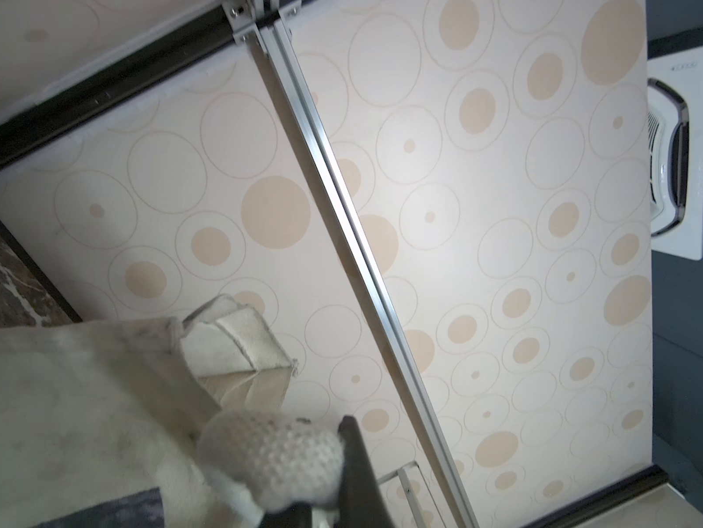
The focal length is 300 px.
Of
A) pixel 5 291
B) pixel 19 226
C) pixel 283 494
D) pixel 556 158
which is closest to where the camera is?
pixel 283 494

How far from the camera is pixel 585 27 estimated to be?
468 millimetres

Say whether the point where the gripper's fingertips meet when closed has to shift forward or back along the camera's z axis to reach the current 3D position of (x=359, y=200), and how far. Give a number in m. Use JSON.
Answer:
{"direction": "forward", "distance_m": 0.374}

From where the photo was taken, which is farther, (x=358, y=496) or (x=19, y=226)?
(x=19, y=226)

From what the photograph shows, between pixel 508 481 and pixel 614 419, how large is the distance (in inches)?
11.27

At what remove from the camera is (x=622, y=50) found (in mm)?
494

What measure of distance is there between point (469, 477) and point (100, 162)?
36.77 inches

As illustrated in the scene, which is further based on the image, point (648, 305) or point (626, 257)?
point (648, 305)

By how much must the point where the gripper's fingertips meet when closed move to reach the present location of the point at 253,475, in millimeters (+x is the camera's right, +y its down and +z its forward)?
(-11, -8, -31)

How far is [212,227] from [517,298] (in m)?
0.559

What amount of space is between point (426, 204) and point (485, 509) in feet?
2.494

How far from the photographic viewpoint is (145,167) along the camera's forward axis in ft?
1.249

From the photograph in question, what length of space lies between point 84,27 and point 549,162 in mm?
634

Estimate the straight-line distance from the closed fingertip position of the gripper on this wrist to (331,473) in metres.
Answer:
0.028

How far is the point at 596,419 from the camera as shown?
0.754m

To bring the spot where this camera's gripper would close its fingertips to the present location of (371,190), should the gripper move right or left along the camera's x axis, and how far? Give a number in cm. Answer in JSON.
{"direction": "right", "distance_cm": 4.0}

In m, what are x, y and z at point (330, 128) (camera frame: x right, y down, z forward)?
(-0.033, -0.182, 0.425)

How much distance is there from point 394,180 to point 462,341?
0.327 meters

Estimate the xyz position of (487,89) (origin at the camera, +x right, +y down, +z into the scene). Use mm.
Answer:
(199, -241, 461)

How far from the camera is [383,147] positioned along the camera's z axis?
451mm

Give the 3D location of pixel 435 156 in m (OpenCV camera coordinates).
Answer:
(0.128, -0.156, 0.474)

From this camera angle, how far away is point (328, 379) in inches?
22.26

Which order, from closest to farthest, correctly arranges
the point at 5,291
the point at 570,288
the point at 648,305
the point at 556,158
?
the point at 5,291 < the point at 556,158 < the point at 570,288 < the point at 648,305

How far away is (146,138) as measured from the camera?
371 millimetres

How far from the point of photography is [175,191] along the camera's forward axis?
40.0 cm

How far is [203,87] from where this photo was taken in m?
0.370

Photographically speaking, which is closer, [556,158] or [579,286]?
[556,158]
